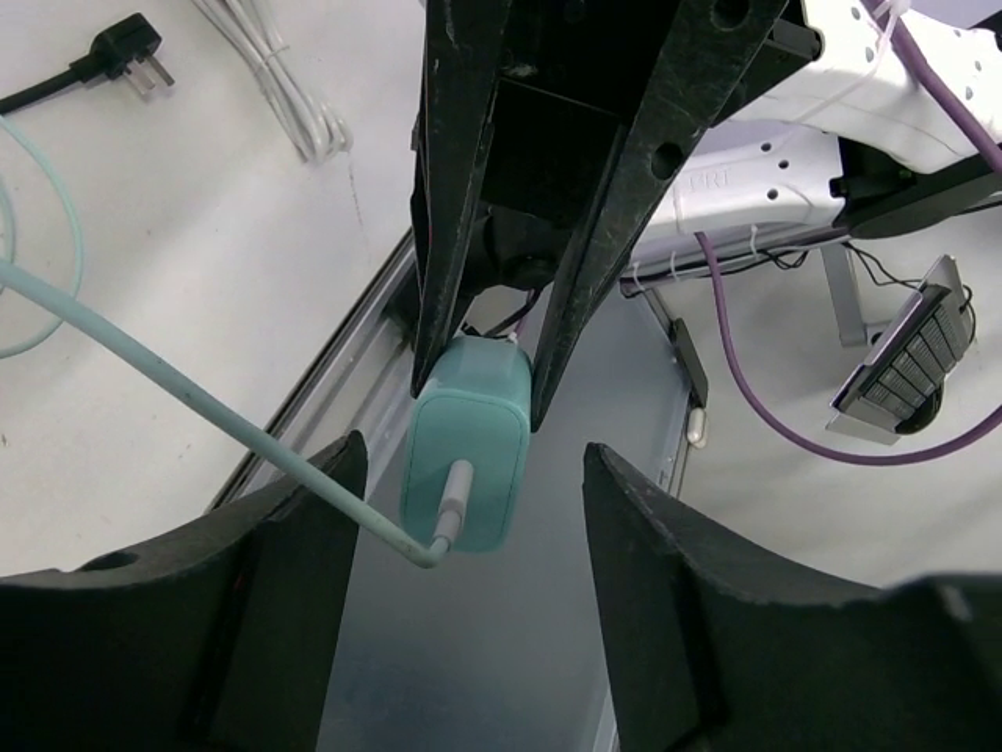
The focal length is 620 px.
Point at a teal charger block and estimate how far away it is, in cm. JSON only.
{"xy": [472, 411], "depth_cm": 13.7}
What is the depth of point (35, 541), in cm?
31.8
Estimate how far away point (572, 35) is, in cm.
15.2
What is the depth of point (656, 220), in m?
0.467
